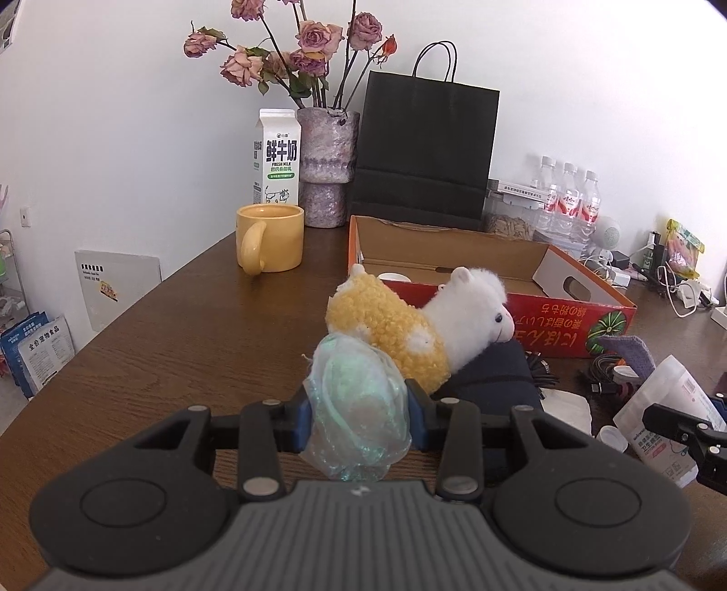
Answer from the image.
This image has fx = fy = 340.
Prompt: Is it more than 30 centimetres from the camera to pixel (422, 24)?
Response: yes

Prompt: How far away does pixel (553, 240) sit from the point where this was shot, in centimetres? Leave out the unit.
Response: 60.5

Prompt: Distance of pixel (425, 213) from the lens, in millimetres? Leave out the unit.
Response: 634

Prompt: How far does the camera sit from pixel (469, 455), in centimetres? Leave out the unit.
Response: 7.0

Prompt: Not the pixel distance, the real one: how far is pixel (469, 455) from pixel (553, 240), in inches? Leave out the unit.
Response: 26.3

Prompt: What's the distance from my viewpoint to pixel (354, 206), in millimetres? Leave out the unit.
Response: 646

